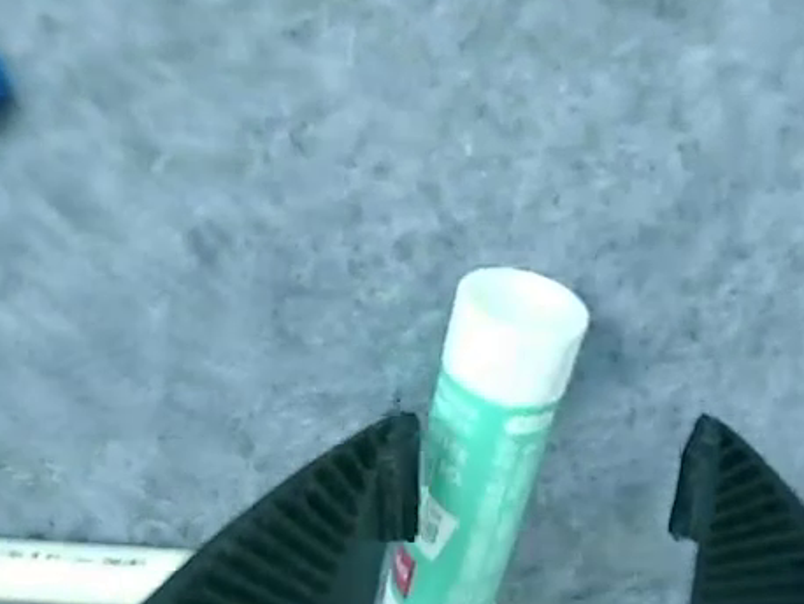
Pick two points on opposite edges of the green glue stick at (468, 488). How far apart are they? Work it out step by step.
Physical size ~ 1.8 cm
Endpoints: (418, 472), (525, 506)
Apparent size = sqrt((525 - 418)**2 + (506 - 472)**2) = 112 px
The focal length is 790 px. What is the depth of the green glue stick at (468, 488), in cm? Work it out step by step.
Distance from the camera = focal length * physical size / apparent size = 790 * 1.8 / 112 = 12.7 cm
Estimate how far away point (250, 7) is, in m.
0.107
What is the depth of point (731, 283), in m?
0.125
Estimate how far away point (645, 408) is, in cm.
13.5
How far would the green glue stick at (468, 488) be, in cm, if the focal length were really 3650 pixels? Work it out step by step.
Distance from the camera = focal length * physical size / apparent size = 3650 * 1.8 / 112 = 58.7 cm
